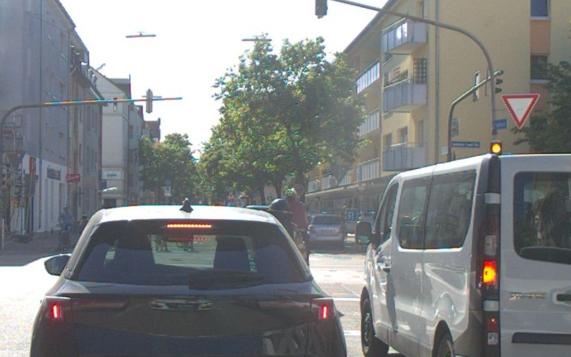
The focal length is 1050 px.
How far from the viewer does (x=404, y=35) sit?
49.5 metres

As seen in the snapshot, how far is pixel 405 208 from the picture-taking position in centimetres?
1006

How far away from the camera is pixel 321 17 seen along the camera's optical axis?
76.5 ft

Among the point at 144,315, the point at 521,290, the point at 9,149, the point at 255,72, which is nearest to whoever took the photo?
the point at 144,315

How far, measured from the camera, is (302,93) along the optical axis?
56.1 metres

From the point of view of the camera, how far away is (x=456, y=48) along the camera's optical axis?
48.9m

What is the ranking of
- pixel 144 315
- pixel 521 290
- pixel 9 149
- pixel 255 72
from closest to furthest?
pixel 144 315 < pixel 521 290 < pixel 9 149 < pixel 255 72

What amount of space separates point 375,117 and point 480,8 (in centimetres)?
1453

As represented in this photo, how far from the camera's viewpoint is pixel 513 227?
730cm

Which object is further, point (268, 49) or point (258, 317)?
point (268, 49)

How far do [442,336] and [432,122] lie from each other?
40.9 metres

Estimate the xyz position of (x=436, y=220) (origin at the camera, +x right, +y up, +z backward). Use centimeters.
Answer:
(124, -34, -881)

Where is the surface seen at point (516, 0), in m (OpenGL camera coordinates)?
(10.49, 7.75, -49.19)

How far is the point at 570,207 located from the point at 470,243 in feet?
7.14

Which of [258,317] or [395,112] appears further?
[395,112]

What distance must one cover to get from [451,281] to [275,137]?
5372 centimetres

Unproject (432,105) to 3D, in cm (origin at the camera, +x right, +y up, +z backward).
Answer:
(668, 319, -4873)

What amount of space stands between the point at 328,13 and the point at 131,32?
84.3 feet

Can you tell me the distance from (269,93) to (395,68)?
6.98 meters

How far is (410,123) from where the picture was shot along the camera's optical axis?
174ft

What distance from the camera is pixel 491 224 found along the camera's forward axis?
729 centimetres

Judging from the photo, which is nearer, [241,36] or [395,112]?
[241,36]

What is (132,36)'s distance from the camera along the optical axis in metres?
47.5
